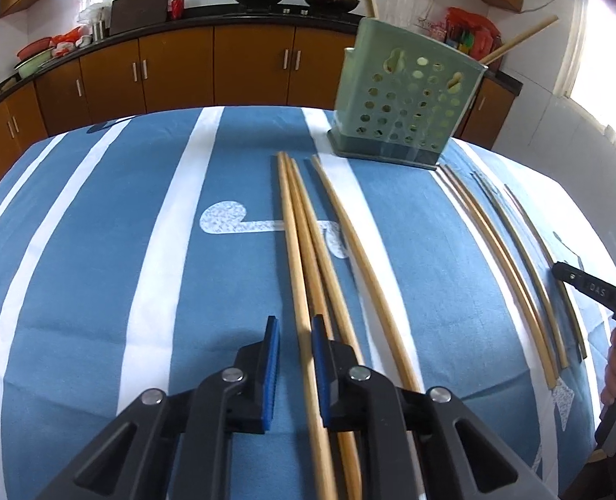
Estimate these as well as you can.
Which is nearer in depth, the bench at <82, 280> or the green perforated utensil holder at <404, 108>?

The bench is nearer.

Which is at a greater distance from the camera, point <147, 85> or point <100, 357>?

That's point <147, 85>.

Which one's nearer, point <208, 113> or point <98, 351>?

Point <98, 351>, by the look of it.

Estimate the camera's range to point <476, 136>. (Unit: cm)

Point <476, 136> sits about 149.0 cm away.

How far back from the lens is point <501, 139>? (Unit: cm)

The camera is 145.9 cm from point <501, 139>.

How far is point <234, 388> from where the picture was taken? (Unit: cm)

Depth: 6.2 cm.

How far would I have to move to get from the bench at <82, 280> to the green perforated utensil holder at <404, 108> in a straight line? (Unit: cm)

30.3 cm or so.

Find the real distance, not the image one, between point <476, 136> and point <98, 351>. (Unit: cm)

approx 211.4 cm

